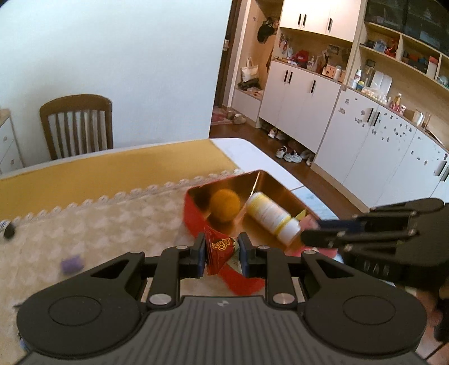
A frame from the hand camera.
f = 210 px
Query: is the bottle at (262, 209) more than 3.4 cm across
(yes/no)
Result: yes
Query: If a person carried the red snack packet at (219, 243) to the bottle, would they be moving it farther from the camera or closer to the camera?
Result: farther
